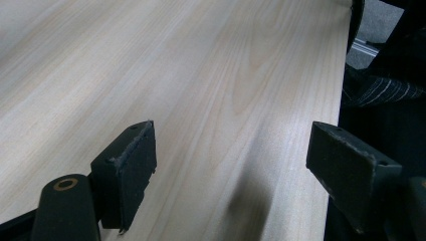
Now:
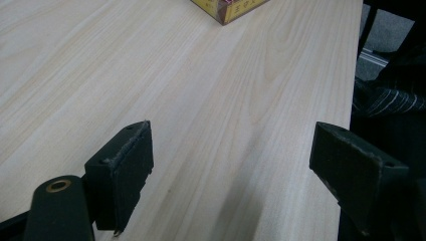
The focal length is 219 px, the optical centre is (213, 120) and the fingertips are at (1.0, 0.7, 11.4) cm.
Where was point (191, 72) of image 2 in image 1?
[171, 60]
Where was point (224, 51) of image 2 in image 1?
[207, 37]
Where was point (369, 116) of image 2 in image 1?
[360, 106]
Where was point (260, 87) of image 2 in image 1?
[245, 75]
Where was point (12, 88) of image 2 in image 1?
out of view
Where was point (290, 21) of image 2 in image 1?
[279, 5]
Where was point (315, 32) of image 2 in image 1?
[305, 17]
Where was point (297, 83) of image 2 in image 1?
[285, 71]
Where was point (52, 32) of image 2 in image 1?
[18, 17]
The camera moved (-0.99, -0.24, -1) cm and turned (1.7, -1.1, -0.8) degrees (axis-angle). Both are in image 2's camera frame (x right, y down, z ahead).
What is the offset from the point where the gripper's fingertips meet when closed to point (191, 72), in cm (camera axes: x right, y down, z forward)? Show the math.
In image 1: (171, 60)
Lens distortion: small
Without the rotation = (171, 60) rotated by (-1.7, 1.1, 0.8) degrees = (176, 67)
Shift in x = 176 - 191 = -15 px
Pixels from centre = 176 - 213 = -37 px
Depth = (focal length × move right - pixels from centre × move ahead) / shift = (219 × (-0.99) - (-37) × (-1)) / (-15) = (-216.81 - 37) / (-15) = -253.81 / (-15) = 16.9 cm
Right of the camera = (x - centre x) × depth / focal length = (191 - 213) × 16.9 / 219 = -1.7 cm
Down from the camera = (y - centre y) × depth / focal length = (72 - 120) × 16.9 / 219 = -3.7 cm
Offset = (right, down, depth) - fingertips = (-1.7, -3.7, 16.9) - (1.0, 0.7, 11.4) = (-2.7, -4.4, 5.5) cm
Between the fingers? no
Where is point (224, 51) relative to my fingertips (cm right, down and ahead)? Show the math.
In image 1: (207, 37)
Lens distortion: small
Without the rotation = (207, 37) rotated by (-1.7, 1.1, 0.8) degrees = (212, 44)
Shift in x = 212 - 224 = -12 px
Pixels from centre = 212 - 213 = -1 px
Depth = (focal length × move right - pixels from centre × move ahead) / shift = (219 × (-0.99) - (-1) × (-1)) / (-12) = (-216.81 - 1) / (-12) = -217.81 / (-12) = 18.2 cm
Right of the camera = (x - centre x) × depth / focal length = (224 - 213) × 18.2 / 219 = 0.9 cm
Down from the camera = (y - centre y) × depth / focal length = (51 - 120) × 18.2 / 219 = -5.7 cm
Offset = (right, down, depth) - fingertips = (0.9, -5.7, 18.2) - (1.0, 0.7, 11.4) = (-0.1, -6.4, 6.8) cm
Between the fingers? no
